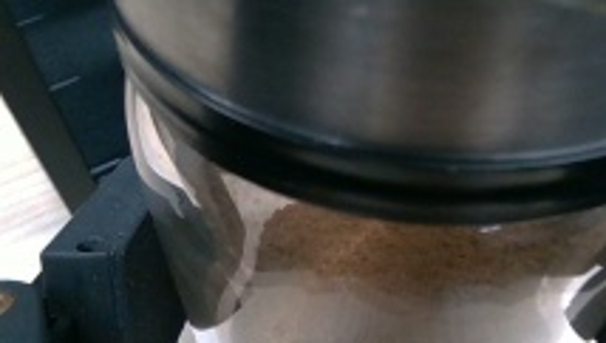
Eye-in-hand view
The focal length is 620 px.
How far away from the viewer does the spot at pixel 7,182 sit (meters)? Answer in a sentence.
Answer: It's roughly 0.216 m from the lens.
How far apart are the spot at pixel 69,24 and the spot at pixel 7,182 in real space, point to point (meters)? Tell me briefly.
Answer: Around 0.075 m.
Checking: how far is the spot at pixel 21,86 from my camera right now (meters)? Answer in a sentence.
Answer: It's 0.143 m away.
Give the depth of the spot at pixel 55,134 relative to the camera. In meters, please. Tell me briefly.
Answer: About 0.155 m from the camera.
